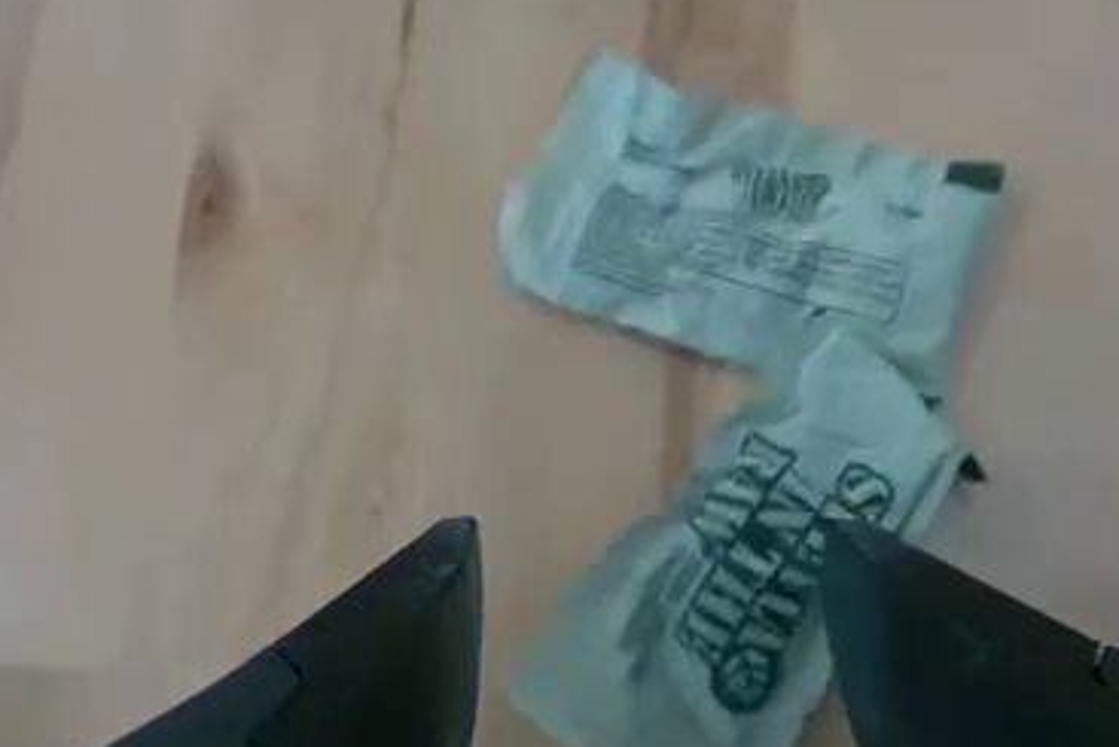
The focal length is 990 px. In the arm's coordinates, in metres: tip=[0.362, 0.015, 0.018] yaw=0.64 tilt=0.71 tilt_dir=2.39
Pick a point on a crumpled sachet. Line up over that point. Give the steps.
Crumpled sachet: pixel (727, 608)
Going straight down, the gripper lands at: (661, 572)
Offset right in the picture ≈ 0.008 m
Offset up in the picture ≈ -0.005 m
Picture right, in the arm's axes = (cos(yaw), sin(yaw)) = (cos(0.64), sin(0.64)) = (0.802, 0.597)
Picture up, in the arm's axes = (-sin(yaw), cos(yaw)) = (-0.597, 0.802)
Move = offset right × picture right + offset up × picture up = 0.008 × (0.802, 0.597) + (-0.005) × (-0.597, 0.802) = (0.009, 0.001) m
New position = tip + move = (0.362, 0.015) + (0.009, 0.001) = (0.371, 0.016) m
Distance to move = √(0.009² + 0.001²) = 0.009 m
Already lined up (within 0.02 m)? 0.009 < 0.02, so yes
